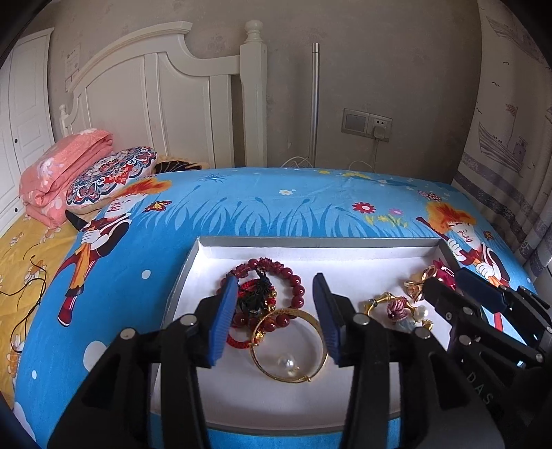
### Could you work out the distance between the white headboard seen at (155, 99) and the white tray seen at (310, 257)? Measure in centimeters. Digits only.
89.0

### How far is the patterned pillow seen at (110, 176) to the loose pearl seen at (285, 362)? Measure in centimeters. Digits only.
64.3

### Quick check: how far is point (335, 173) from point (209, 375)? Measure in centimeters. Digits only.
38.9

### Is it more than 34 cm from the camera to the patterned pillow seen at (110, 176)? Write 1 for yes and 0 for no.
1

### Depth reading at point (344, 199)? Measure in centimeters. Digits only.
33.5

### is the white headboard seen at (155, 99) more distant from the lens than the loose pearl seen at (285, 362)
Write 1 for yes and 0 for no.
1

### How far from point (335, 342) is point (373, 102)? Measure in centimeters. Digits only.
74.8

